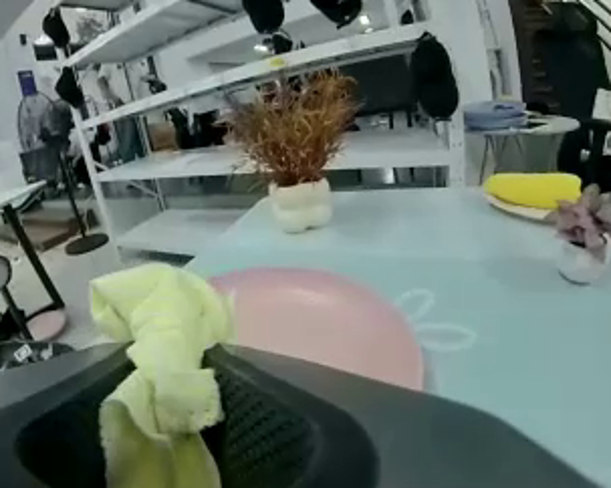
the surface at (x=305, y=134) depth from viewpoint (m) = 0.42
the surface at (x=136, y=287)/the surface at (x=130, y=7) closer to camera = surface at (x=136, y=287)
the surface at (x=136, y=287)–the surface at (x=305, y=134) distance (m) = 0.37
distance from camera to the surface at (x=176, y=19) (m) = 1.22
farther item, the surface at (x=289, y=218) vs the surface at (x=323, y=95) = surface at (x=289, y=218)
real distance the surface at (x=130, y=7) to the surface at (x=321, y=99) (m) = 2.25
